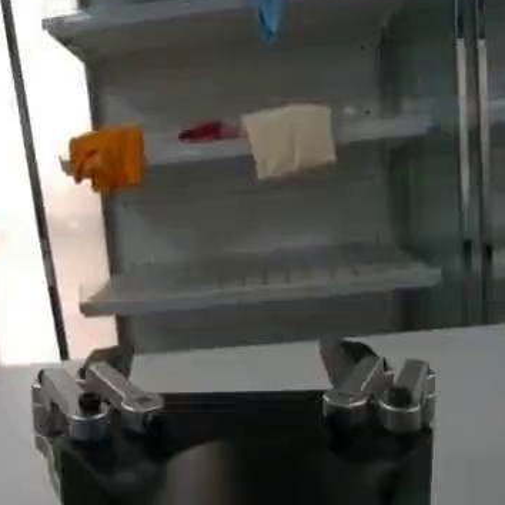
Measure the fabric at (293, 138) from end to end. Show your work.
Physical size ~ 18.8 cm
Edge pixels: (251, 147), (331, 132)
Size in pixels = sqrt((331 - 251)**2 + (147 - 132)**2) = 81 px
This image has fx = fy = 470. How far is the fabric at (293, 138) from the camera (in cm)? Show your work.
Distance from the camera = focal length * physical size / size in pixels = 470 * 18.8 / 81 = 109.1 cm
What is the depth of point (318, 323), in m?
1.524
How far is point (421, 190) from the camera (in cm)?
126.2
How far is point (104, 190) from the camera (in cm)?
117.2
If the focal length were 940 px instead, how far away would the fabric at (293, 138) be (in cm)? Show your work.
Distance from the camera = focal length * physical size / size in pixels = 940 * 18.8 / 81 = 218.2 cm
